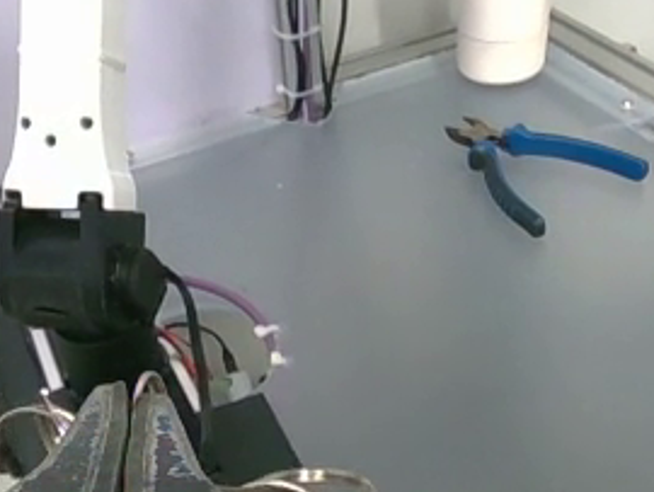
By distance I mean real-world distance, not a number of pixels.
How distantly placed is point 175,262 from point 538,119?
1.091 ft

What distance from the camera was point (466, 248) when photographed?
2.279 ft

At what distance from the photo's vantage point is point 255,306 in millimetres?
660

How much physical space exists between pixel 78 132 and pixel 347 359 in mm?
230

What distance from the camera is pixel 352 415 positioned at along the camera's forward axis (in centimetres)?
57.4

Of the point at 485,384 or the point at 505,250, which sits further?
the point at 505,250

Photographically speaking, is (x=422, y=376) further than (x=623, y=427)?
Yes

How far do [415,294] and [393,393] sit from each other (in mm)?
94

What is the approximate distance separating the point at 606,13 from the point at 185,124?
1.768 feet

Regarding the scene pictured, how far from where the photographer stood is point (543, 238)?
0.699 meters

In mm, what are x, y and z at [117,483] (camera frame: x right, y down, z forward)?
(-23, 26, 102)

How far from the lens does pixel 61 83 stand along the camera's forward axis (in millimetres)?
490

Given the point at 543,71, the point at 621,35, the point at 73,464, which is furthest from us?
the point at 621,35

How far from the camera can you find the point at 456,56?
92.7 centimetres

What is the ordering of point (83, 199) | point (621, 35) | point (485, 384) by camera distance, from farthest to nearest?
point (621, 35), point (485, 384), point (83, 199)

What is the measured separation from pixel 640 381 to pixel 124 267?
30.9 cm

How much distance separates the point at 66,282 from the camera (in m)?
0.493

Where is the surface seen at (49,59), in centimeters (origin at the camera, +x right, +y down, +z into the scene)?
(-14.6, -9.9, 49.0)

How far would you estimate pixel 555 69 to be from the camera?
0.902m

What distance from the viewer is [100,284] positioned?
49.3 cm

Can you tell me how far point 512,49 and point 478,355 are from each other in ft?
1.146

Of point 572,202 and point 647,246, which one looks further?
point 572,202

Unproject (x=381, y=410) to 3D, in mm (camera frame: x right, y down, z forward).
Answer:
(31, 99, 577)
